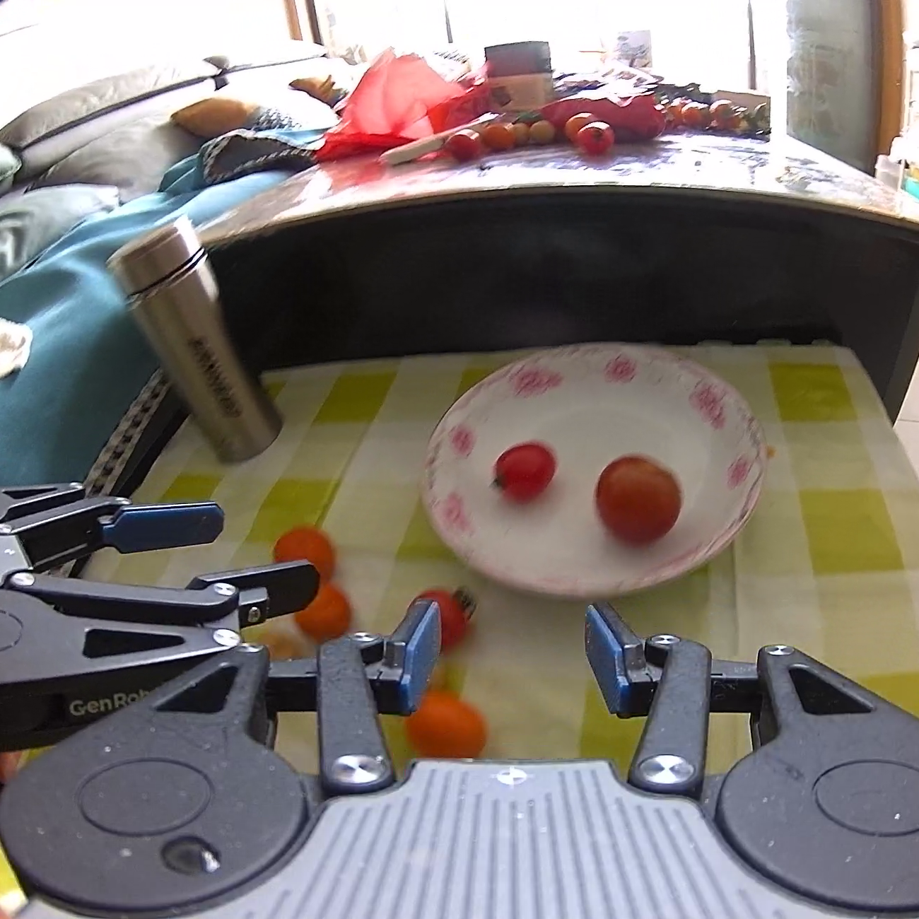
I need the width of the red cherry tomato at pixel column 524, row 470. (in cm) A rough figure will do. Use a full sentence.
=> The breadth of the red cherry tomato at pixel column 524, row 470 is about 3 centimeters.
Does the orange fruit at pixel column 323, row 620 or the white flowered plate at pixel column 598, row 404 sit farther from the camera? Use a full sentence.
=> Between the orange fruit at pixel column 323, row 620 and the white flowered plate at pixel column 598, row 404, the one lying at greater depth is the white flowered plate.
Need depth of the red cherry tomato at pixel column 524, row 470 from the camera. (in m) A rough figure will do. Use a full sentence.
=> The camera sees the red cherry tomato at pixel column 524, row 470 at a depth of 0.27 meters.
